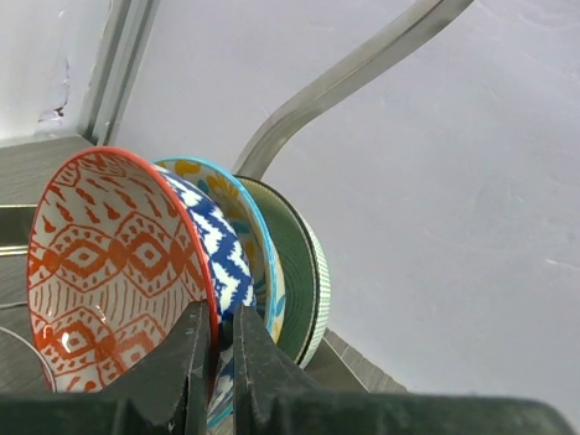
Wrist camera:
To be in line with the red-patterned bowl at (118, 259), the fingertips should slide 4.4 centimeters to the left.
Along the camera's viewing axis, the red-patterned bowl is 20.8 centimeters out.
